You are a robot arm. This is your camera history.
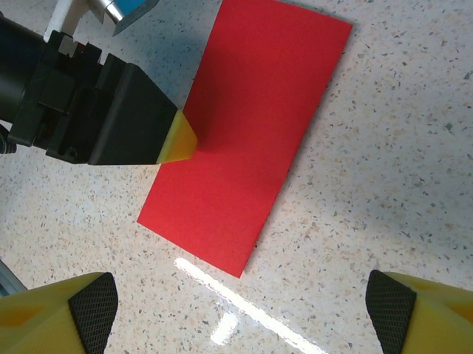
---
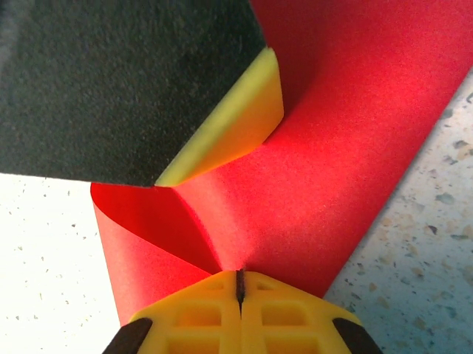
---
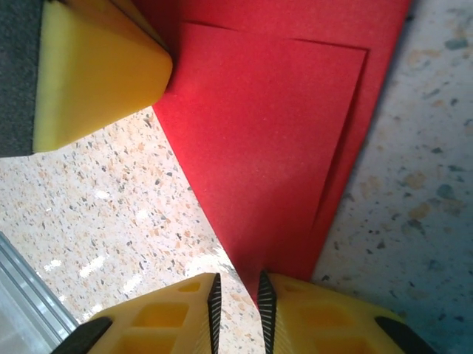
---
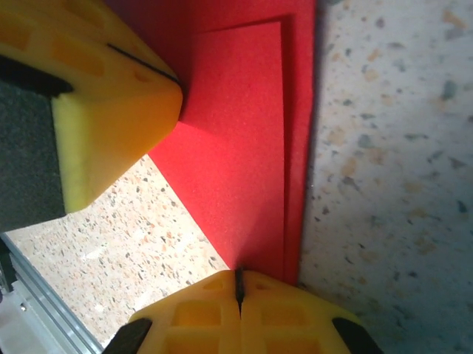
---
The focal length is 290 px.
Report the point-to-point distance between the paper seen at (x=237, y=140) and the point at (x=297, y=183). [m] about 0.019 metres
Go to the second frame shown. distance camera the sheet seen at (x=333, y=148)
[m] about 0.081 metres
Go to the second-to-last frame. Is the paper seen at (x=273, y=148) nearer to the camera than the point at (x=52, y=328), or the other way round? the paper seen at (x=273, y=148)
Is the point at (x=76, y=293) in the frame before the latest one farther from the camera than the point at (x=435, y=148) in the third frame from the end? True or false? true
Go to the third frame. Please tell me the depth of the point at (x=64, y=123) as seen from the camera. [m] about 0.065 metres
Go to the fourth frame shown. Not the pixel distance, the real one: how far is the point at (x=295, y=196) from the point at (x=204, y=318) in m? about 0.038 metres
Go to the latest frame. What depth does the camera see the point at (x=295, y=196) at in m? about 0.071 metres
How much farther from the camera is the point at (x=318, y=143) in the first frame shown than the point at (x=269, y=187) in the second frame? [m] 0.110 metres
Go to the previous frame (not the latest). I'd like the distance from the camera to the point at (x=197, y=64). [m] about 0.081 metres
